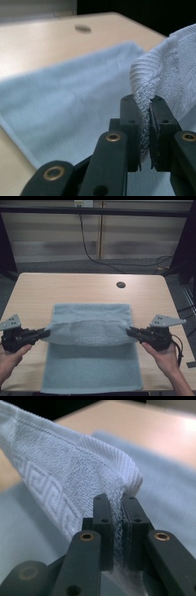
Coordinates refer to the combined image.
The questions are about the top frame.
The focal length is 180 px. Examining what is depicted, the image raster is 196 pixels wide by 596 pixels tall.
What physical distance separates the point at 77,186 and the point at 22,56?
1.232 ft

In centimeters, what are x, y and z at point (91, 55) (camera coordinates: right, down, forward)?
(-1.3, -10.4, 43.8)

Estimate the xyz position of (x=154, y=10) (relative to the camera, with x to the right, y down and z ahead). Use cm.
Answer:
(39.1, -60.6, 117.5)

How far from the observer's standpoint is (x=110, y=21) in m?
0.64

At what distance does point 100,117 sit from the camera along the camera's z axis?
29.5cm

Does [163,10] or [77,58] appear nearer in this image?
[77,58]

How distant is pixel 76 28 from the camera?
1.765 ft

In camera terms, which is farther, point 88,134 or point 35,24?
point 35,24

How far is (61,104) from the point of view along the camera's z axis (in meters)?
0.30

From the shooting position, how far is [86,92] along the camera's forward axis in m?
0.34

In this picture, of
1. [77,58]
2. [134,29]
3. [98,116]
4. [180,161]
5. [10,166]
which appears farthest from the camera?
[134,29]

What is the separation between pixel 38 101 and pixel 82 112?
0.07 meters

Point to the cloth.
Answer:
(180,73)

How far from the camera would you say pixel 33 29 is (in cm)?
48.6

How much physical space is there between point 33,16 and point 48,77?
5.120 feet

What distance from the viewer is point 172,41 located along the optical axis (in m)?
0.17

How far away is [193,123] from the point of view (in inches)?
12.42

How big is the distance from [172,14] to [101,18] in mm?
704
